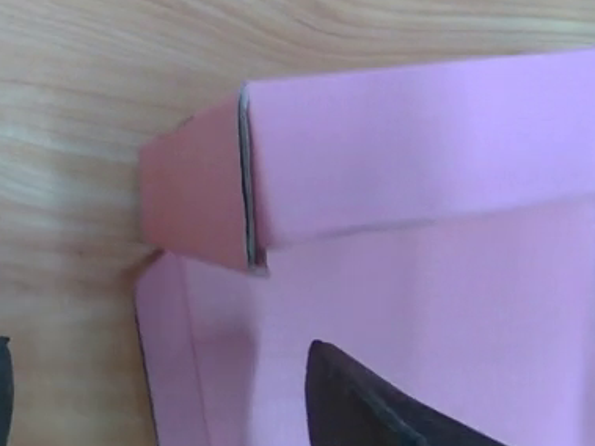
Query: Would you say pixel (74, 0) or the paper box seen at (460, 151) is farther from the camera?
A. pixel (74, 0)
B. the paper box seen at (460, 151)
Result: A. pixel (74, 0)
Query: Which is the more distant of pixel (212, 371) and pixel (233, 212)?
A. pixel (212, 371)
B. pixel (233, 212)
Result: A. pixel (212, 371)
Query: camera distance: pixel (576, 424) less than pixel (102, 250)?
A. No
B. Yes
Result: A. No
Query: From the camera, how far is pixel (350, 299)?
A. 9cm
B. 19cm
Result: B. 19cm
